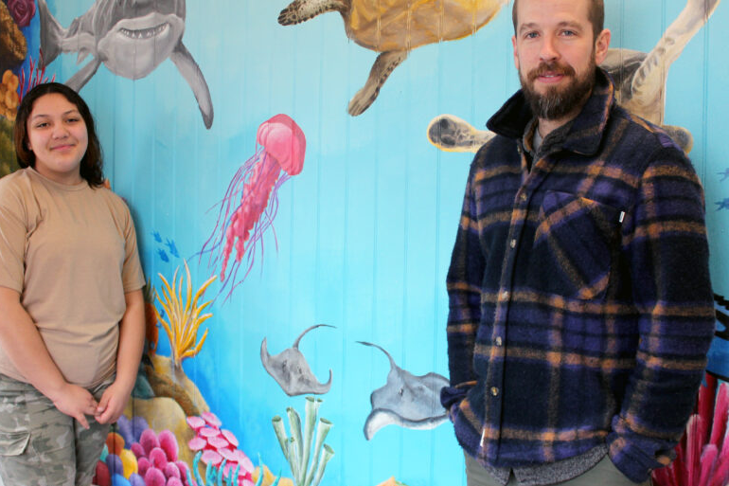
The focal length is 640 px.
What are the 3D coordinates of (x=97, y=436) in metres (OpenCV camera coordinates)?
(-0.80, 0.58, 1.96)

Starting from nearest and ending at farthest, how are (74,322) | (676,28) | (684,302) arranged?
1. (684,302)
2. (676,28)
3. (74,322)

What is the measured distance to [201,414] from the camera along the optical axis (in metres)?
2.04

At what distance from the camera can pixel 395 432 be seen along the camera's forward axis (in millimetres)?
1678

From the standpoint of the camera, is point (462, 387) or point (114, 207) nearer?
point (462, 387)

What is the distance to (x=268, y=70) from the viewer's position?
73.7 inches

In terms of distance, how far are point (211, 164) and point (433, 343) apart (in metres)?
0.91

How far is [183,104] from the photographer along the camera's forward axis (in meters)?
2.04

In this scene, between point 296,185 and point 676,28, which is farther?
point 296,185

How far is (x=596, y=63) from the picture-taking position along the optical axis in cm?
124

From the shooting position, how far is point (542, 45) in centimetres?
120

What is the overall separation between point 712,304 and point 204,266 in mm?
1463

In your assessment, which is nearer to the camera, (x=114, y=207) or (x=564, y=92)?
(x=564, y=92)

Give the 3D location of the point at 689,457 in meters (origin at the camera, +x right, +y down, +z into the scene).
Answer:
(0.69, 0.45, 1.32)

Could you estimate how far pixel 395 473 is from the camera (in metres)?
1.68

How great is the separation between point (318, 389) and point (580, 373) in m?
0.87

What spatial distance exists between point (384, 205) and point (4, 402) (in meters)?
1.20

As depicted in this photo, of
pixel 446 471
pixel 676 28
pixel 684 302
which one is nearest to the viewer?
pixel 684 302

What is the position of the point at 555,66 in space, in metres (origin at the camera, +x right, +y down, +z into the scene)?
(0.36, -0.33, 1.19)

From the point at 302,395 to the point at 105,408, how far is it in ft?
1.93

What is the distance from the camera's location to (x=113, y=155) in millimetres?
2214

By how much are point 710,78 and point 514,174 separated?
459 millimetres

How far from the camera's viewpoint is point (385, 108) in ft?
5.51
